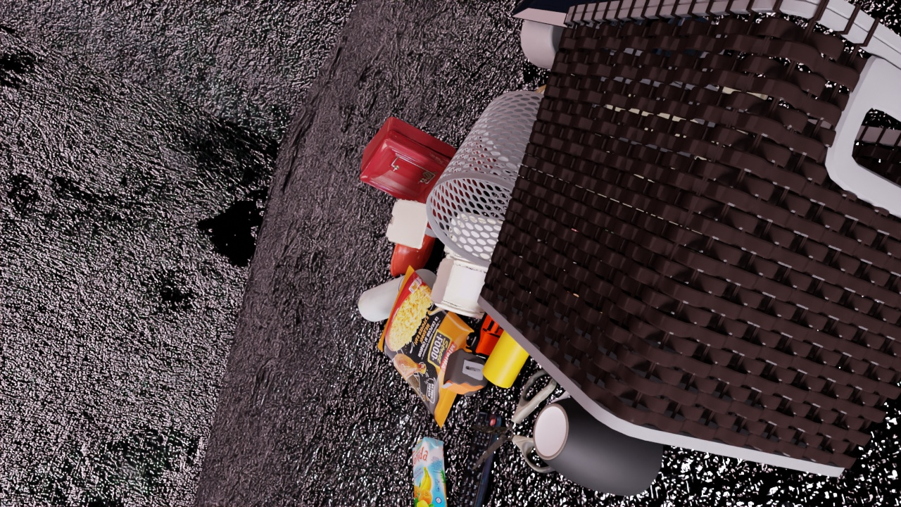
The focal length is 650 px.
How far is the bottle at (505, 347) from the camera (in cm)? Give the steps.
Opposite edges: (504, 319), (494, 385)
Physical size parallel to the image plane: about 8.4 cm
Apparent size = sqrt((504 - 494)^2 + (385 - 319)^2) = 67 px
Distance = focal length * physical size / apparent size = 650 * 8.4 / 67 = 81.5 cm
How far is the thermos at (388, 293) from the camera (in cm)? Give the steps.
Opposite edges: (358, 310), (435, 278)
Physical size parallel to the image plane: about 15.4 cm
Apparent size = sqrt((435 - 358)^2 + (310 - 278)^2) = 83 px
Distance = focal length * physical size / apparent size = 650 * 15.4 / 83 = 120.6 cm
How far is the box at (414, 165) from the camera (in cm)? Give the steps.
Opposite edges: (368, 143), (437, 178)
Physical size parallel to the image plane: about 15.0 cm
Apparent size = sqrt((437 - 368)^2 + (178 - 143)^2) = 77 px
Distance = focal length * physical size / apparent size = 650 * 15.0 / 77 = 126.6 cm
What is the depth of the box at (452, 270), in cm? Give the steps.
Opposite edges: (388, 224), (495, 247)
Physical size parallel to the image plane: about 14.9 cm
Apparent size = sqrt((495 - 388)^2 + (247 - 224)^2) = 109 px
Distance = focal length * physical size / apparent size = 650 * 14.9 / 109 = 88.9 cm
